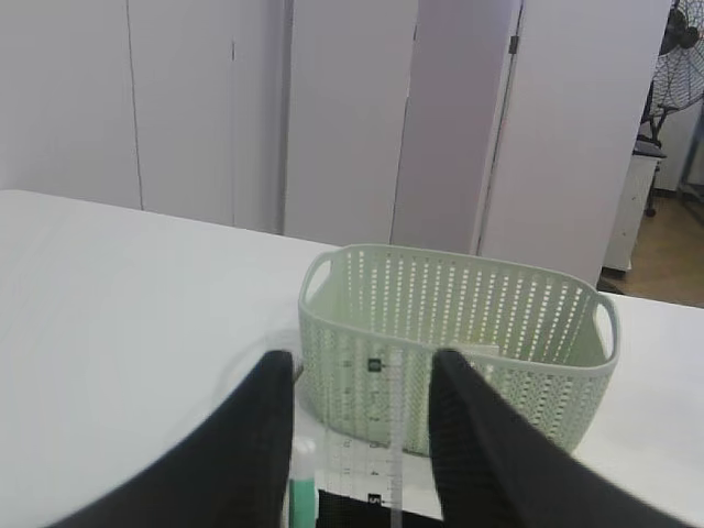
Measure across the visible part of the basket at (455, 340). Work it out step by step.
Actual size ≈ 18.9 cm
Opposite edges: (301, 336), (610, 377)
Apparent size = sqrt((610 - 301)^2 + (377 - 336)^2) = 312 px
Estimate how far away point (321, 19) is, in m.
1.60
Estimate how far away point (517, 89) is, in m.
1.47
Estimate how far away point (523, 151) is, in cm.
153.4
